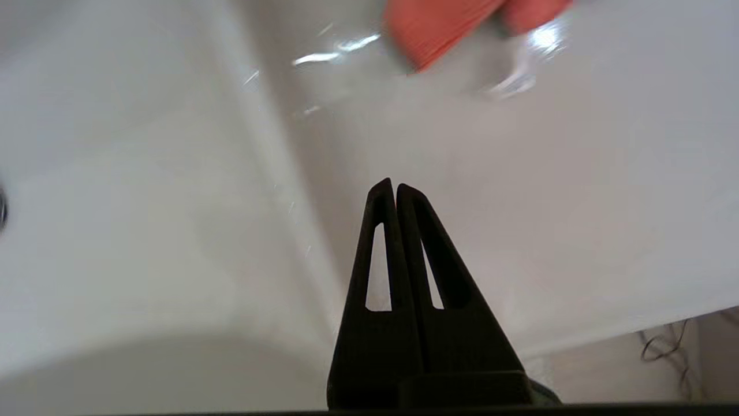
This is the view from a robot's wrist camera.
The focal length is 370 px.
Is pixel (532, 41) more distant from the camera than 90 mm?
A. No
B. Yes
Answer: B.
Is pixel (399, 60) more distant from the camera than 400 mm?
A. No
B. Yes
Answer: A.
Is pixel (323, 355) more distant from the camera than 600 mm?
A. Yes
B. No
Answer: B.
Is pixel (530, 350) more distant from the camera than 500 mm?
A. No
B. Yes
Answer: A.
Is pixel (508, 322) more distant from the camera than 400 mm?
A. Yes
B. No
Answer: B.
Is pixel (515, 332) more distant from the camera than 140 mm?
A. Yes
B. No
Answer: A.
